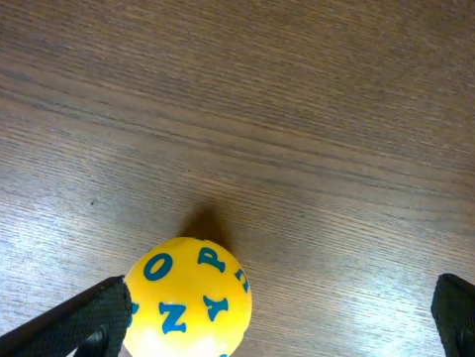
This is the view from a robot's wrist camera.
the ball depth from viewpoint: 14.2cm
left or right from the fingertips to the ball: Left
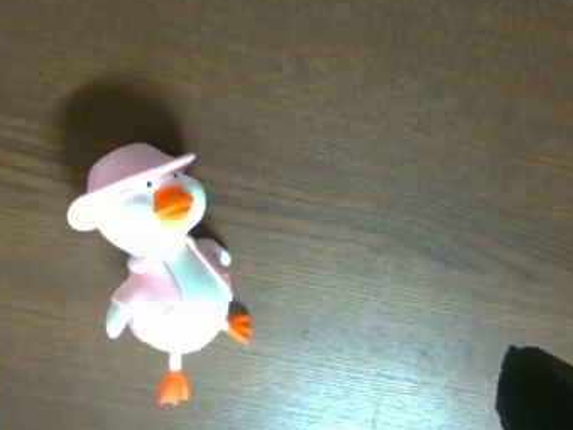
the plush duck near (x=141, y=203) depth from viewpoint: 24.8cm
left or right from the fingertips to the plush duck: Left
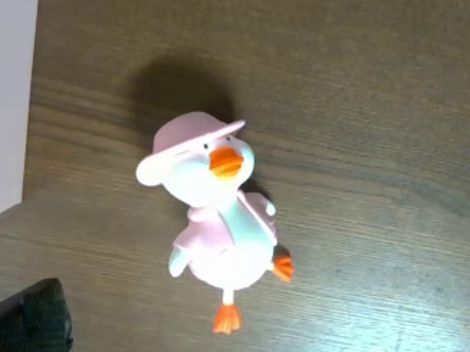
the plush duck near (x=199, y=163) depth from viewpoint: 24.6cm
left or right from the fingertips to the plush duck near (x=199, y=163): Left
